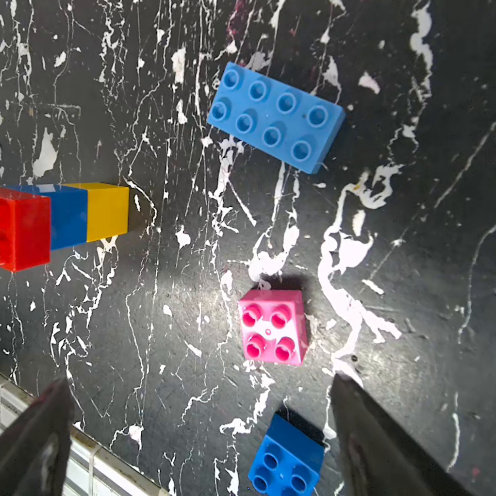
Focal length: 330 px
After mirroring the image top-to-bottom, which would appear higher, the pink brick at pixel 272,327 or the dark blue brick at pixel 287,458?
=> the dark blue brick
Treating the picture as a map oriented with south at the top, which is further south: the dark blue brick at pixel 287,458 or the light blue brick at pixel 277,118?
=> the light blue brick
